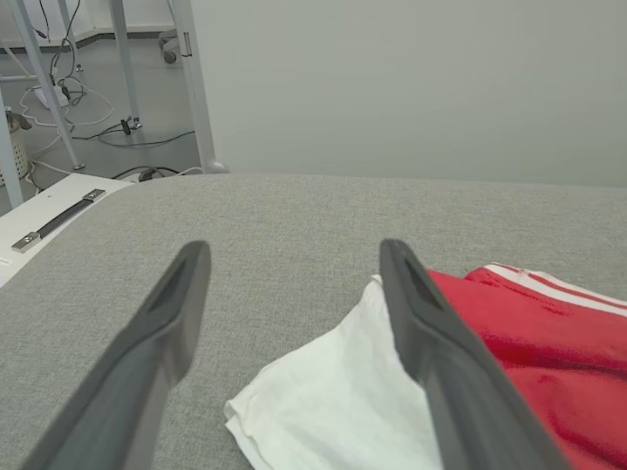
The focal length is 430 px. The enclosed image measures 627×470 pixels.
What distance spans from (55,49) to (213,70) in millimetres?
2369

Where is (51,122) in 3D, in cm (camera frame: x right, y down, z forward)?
(-103.8, -44.8, 157.9)

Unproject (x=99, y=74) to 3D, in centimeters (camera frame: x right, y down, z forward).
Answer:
(-114.4, -86.2, 215.0)

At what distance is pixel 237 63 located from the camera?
62.1 centimetres

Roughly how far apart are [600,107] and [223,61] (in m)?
0.520

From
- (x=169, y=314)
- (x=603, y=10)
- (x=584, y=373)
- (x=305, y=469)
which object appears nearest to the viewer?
(x=169, y=314)

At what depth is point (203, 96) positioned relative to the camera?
2.177ft

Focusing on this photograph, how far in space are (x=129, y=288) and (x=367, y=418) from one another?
0.627 feet

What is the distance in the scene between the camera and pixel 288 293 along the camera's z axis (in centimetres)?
28.9

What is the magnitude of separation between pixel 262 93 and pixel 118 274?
0.416 metres

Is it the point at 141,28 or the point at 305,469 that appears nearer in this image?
the point at 305,469

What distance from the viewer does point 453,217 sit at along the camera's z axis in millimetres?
362

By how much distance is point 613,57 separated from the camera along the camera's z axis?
53.7cm

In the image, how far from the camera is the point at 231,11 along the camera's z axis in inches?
22.75

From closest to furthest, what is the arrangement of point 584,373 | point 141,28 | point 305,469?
1. point 305,469
2. point 584,373
3. point 141,28

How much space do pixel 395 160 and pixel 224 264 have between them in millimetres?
427

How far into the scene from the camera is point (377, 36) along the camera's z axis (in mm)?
568

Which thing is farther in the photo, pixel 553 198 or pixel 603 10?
pixel 603 10

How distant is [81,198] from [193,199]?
0.509m

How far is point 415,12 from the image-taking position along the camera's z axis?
0.543 metres

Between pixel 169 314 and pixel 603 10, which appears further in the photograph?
pixel 603 10

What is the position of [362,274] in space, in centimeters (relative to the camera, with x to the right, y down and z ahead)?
(3.3, 2.7, 30.4)

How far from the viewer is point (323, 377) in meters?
0.236
